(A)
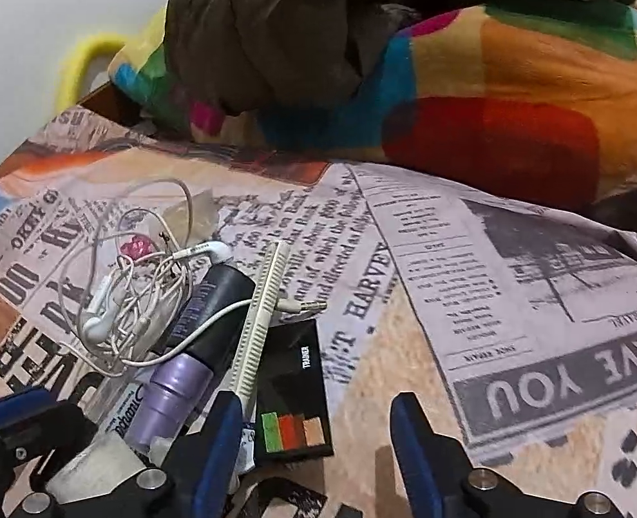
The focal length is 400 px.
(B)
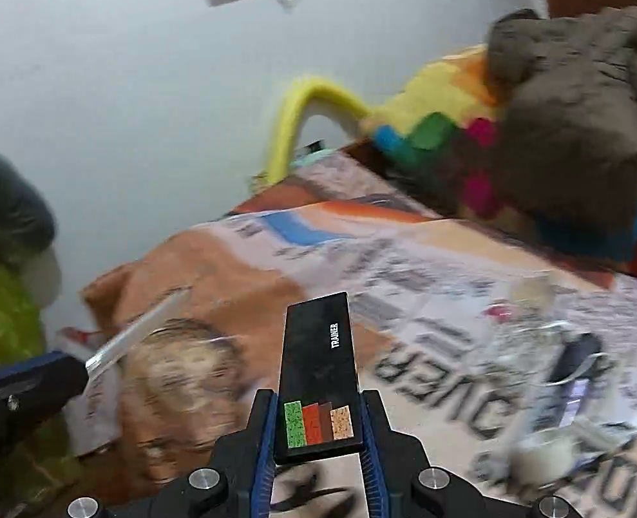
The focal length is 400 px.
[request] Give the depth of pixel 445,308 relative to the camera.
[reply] 354 millimetres
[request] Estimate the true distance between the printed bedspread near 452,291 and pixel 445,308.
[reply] 25 millimetres
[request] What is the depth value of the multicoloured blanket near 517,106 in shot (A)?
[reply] 256 millimetres
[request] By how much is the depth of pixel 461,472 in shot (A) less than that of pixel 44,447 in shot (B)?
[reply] 632 millimetres
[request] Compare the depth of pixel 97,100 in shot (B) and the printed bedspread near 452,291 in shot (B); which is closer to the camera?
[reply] the printed bedspread near 452,291 in shot (B)
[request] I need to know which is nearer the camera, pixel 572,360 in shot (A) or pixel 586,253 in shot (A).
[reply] pixel 572,360 in shot (A)
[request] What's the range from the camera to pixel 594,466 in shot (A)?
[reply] 111 millimetres
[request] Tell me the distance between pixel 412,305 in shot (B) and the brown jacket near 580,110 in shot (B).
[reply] 263 millimetres
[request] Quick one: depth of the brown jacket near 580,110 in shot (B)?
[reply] 306 millimetres
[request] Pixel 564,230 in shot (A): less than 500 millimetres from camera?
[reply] yes
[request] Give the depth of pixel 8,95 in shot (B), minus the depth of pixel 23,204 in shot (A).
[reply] 446 millimetres
